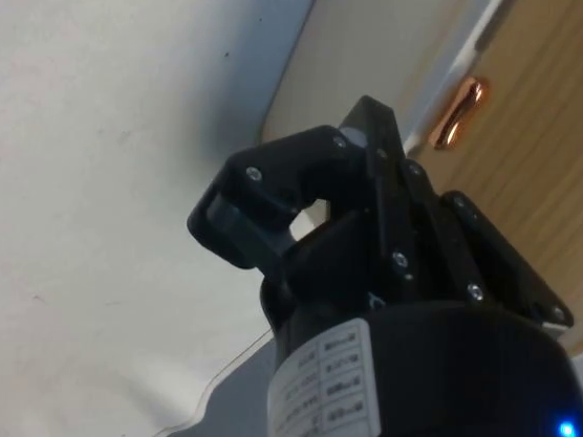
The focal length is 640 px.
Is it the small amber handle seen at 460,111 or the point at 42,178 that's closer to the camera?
the small amber handle seen at 460,111
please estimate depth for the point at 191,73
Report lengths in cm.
41.9cm
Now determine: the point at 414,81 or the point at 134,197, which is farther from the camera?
the point at 134,197
